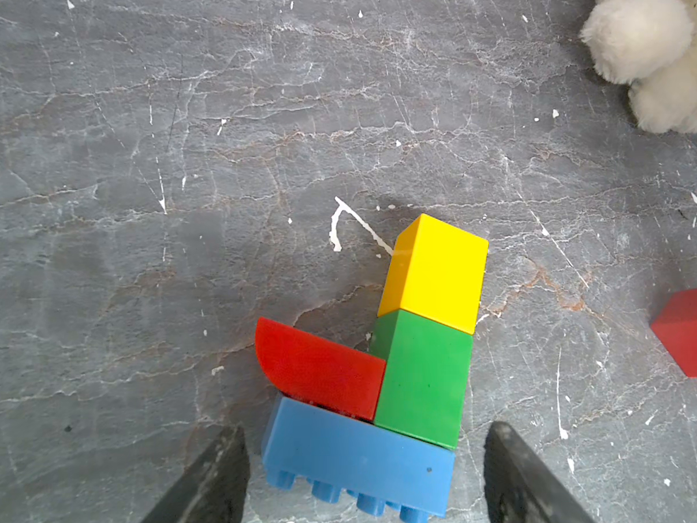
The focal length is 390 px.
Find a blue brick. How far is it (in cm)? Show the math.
Position in the image: (391, 470)
Edge pixels: (264, 437), (448, 494)
Size in pixels = √((448 − 264)² + (494 − 437)²) = 193 px
Real size ≈ 6.5 cm
Distance = focal length × real size ÷ size in pixels = 390 × 6.5 ÷ 193 = 13.1 cm
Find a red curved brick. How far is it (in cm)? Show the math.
Position in the image: (318, 371)
Edge pixels: (255, 350), (379, 391)
Size in pixels = √((379 − 255)² + (391 − 350)²) = 131 px
Real size ≈ 4.5 cm
Distance = focal length × real size ÷ size in pixels = 390 × 4.5 ÷ 131 = 13.4 cm
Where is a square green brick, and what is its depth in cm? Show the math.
Position in the image: (426, 350)
Edge pixels: (385, 373), (466, 386)
Size in pixels = √((466 − 385)² + (386 − 373)²) = 82 px
Real size ≈ 3.1 cm
Distance = focal length × real size ÷ size in pixels = 390 × 3.1 ÷ 82 = 14.7 cm
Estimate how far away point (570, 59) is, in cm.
26.3
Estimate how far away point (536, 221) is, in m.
0.21
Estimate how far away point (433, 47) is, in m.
0.23
